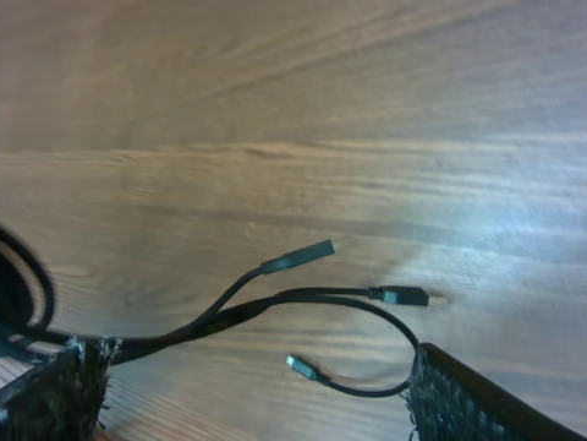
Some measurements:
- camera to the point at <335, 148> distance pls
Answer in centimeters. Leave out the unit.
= 36.9
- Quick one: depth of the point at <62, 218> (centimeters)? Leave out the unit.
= 55.1
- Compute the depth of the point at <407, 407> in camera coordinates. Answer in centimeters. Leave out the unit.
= 31.6
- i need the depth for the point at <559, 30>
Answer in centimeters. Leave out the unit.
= 30.0
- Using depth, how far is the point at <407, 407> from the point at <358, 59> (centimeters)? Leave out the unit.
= 30.0
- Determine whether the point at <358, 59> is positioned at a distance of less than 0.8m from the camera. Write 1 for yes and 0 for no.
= 1
